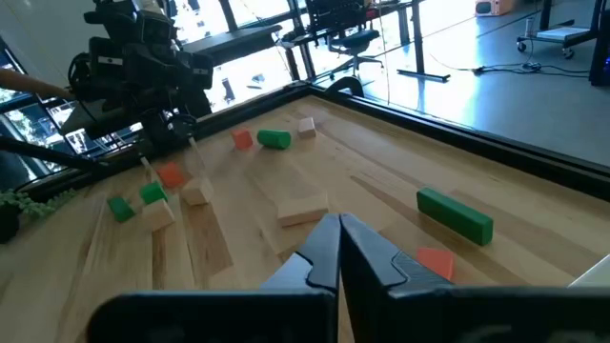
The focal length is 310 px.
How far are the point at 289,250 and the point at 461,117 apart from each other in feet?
8.24

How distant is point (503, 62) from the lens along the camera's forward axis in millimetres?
3162

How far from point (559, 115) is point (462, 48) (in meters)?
2.08

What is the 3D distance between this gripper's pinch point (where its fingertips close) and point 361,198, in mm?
272

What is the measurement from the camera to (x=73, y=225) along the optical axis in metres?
0.51

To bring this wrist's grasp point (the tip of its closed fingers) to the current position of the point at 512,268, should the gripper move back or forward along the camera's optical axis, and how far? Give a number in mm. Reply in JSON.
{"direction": "forward", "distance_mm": 140}

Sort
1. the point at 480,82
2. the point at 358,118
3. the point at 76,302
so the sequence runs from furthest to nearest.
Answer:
the point at 480,82 → the point at 358,118 → the point at 76,302

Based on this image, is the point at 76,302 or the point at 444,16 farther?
the point at 444,16

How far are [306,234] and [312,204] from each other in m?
0.04

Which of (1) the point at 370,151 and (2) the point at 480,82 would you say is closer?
(1) the point at 370,151

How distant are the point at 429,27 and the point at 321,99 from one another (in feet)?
13.50

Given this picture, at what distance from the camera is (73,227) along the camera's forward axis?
0.50m

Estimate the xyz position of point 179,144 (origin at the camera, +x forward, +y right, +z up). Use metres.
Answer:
(0.692, -0.296, 0.063)

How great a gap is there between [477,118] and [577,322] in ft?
8.84

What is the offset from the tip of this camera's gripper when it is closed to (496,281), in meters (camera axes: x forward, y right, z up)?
(0.134, 0.136, -0.068)

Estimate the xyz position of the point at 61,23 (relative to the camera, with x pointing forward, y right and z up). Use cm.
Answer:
(246.2, -201.1, 119.9)

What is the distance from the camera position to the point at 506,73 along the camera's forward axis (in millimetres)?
2961

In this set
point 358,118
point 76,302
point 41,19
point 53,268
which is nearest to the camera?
point 76,302

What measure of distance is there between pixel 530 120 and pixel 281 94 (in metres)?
2.12

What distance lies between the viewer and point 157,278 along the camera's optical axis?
1.137ft

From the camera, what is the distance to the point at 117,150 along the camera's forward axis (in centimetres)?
71.7

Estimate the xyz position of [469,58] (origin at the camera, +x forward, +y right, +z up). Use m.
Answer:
(3.492, 1.791, 1.296)

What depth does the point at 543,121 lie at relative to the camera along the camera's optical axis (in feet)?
6.91

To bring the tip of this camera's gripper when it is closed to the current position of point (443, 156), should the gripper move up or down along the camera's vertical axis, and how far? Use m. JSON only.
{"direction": "up", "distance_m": 0.039}

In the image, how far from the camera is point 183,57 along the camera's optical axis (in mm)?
529

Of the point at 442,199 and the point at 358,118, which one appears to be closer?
the point at 442,199

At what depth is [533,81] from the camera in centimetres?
267.2
